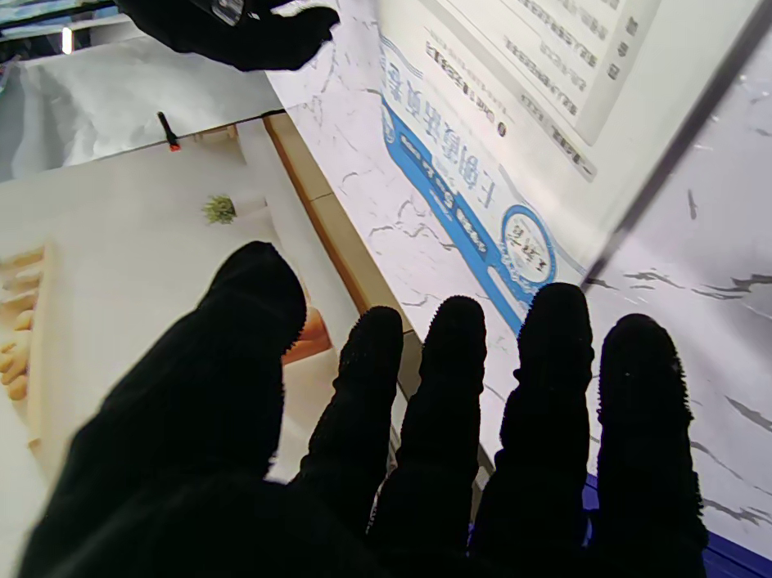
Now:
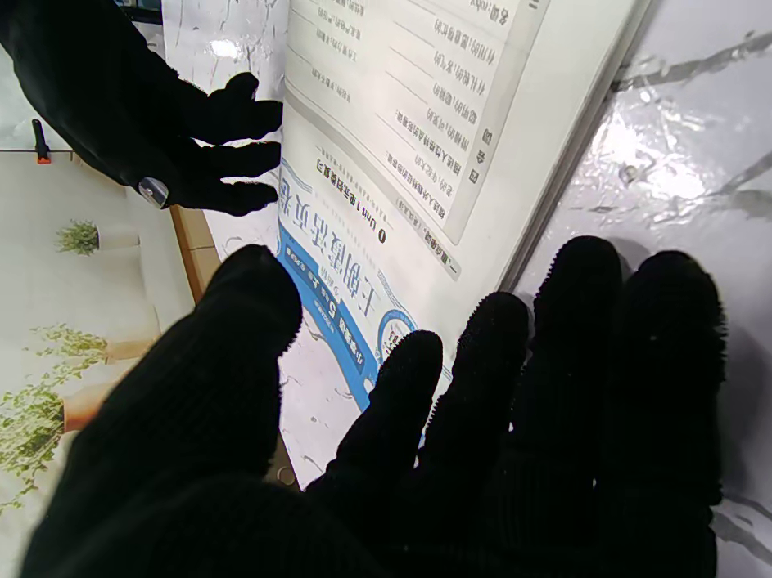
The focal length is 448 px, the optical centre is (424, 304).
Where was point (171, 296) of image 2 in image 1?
[304, 247]
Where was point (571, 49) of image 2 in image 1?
out of view
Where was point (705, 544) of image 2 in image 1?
on the gripper
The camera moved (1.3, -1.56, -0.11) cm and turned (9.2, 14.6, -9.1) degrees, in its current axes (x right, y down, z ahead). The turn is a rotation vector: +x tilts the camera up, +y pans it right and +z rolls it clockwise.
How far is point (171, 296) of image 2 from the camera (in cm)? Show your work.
Same point in image 1: (304, 247)
Lens distortion: small
Without the rotation = (304, 247) rotated by (-9.2, -14.6, 9.1) degrees = (178, 287)
Parallax in y = 287 − 296 = -9 px, too small to triangulate
Depth ≈ 77.9 cm
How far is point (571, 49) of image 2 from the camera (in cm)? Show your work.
Same point in image 1: out of view, so can't triangulate
Depth ≈ 11.1 cm
